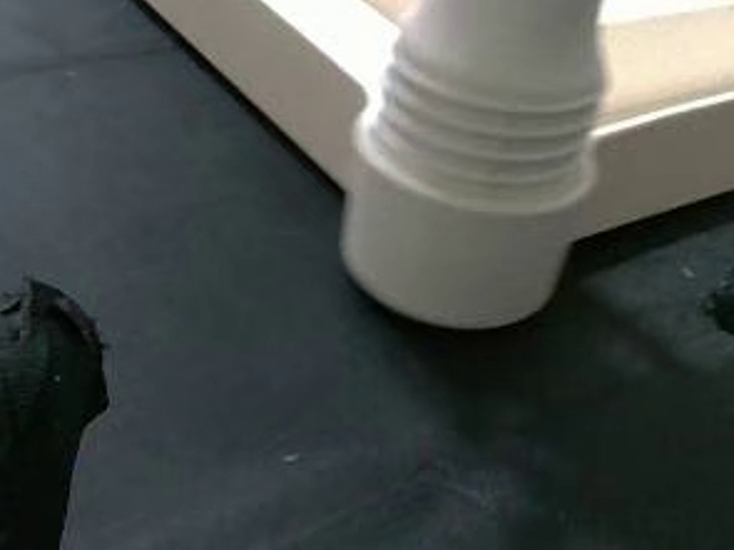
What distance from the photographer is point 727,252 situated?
0.924 feet

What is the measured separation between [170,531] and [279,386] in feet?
0.14

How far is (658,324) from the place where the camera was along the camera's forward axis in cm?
25.2

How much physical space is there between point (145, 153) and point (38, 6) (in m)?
0.11

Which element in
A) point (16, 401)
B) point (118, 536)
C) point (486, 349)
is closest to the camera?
point (16, 401)

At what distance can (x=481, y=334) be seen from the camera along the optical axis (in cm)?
24.0

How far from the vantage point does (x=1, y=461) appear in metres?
0.08

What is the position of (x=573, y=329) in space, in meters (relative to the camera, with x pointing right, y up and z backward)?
(0.050, -0.013, -0.246)

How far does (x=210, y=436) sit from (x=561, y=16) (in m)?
0.11

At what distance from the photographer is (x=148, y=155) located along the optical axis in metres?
0.28

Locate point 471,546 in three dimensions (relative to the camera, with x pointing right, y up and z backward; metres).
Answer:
(0.019, -0.051, -0.192)

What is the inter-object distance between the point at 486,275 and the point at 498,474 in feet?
0.14

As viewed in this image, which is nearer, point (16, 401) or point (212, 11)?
point (16, 401)

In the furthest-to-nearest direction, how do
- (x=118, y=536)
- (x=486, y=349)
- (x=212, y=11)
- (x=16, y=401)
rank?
(x=212, y=11) > (x=486, y=349) > (x=118, y=536) > (x=16, y=401)

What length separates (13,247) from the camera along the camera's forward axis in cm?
24.5

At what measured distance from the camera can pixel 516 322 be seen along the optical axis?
239 mm

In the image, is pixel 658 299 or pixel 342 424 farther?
pixel 658 299

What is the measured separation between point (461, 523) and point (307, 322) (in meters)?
0.06

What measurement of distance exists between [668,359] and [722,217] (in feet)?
0.24

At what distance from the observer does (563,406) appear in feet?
0.74

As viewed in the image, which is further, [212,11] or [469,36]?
[212,11]

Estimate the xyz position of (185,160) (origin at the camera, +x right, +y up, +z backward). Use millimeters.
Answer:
(-52, 33, -284)

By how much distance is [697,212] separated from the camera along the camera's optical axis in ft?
0.97
